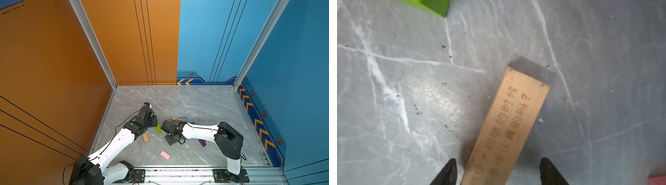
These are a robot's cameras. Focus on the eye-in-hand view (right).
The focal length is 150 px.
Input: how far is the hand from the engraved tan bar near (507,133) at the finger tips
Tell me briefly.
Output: The engraved tan bar near (507,133) is located 1.0 inches from the end effector's fingertips.
